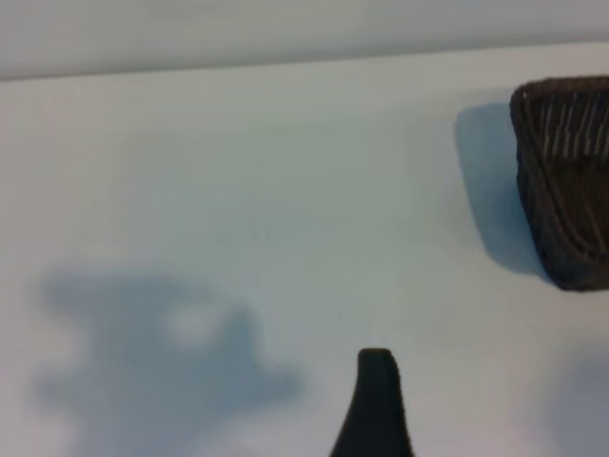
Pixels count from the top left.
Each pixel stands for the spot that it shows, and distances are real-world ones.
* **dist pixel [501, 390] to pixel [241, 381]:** 229mm.
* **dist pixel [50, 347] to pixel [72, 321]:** 28mm.
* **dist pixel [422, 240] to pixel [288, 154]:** 176mm.
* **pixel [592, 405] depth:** 429mm.
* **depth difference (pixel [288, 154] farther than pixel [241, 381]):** 117mm.
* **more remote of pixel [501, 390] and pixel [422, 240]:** Pixel [422, 240].
